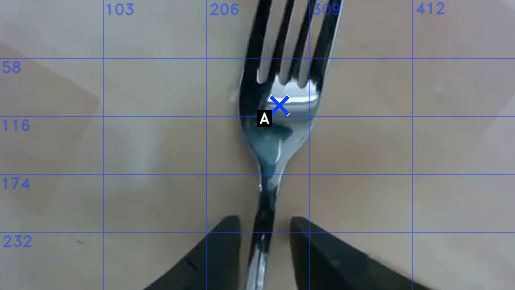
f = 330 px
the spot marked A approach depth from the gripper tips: 0.7 cm.
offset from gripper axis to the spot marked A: Right 0.1 cm, up 4.0 cm.
